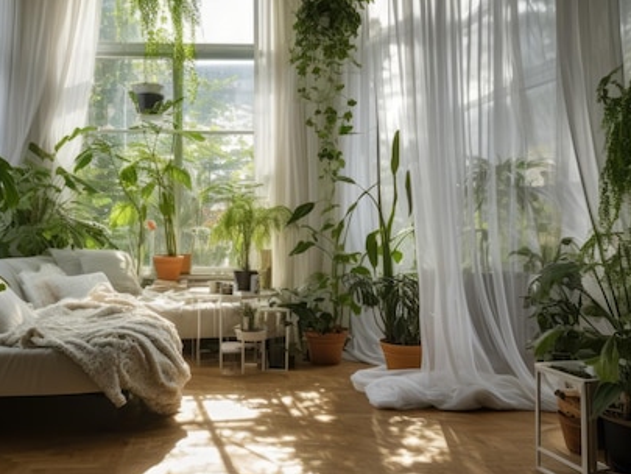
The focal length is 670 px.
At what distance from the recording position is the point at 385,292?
455cm

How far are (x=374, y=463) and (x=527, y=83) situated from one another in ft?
6.72

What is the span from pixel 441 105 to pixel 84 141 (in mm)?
3148

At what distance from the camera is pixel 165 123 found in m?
5.82

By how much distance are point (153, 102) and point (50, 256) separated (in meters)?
1.54

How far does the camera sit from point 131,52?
5.82 metres

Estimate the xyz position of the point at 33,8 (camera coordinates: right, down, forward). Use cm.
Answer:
(-238, -193, 540)

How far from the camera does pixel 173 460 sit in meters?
2.89

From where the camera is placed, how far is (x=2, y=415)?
347cm

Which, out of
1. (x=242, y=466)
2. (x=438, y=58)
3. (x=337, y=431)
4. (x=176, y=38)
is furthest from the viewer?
(x=176, y=38)

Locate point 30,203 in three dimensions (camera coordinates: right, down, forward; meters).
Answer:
(-2.22, -0.26, 5.02)

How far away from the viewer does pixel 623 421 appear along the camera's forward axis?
2.69m

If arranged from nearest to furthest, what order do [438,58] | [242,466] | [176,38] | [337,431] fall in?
[242,466]
[337,431]
[438,58]
[176,38]

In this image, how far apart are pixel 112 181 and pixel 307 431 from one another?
327 cm

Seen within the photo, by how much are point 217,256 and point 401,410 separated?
2.68 m

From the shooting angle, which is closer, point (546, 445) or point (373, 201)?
point (546, 445)

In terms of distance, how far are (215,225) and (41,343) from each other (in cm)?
239

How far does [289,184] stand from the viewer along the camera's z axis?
18.6ft

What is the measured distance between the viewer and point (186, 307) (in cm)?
484

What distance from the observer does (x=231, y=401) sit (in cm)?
389

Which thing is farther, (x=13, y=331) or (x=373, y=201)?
(x=373, y=201)

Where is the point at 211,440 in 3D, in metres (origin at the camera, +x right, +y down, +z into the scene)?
(-0.50, 0.96, 3.17)

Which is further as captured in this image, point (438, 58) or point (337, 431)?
point (438, 58)
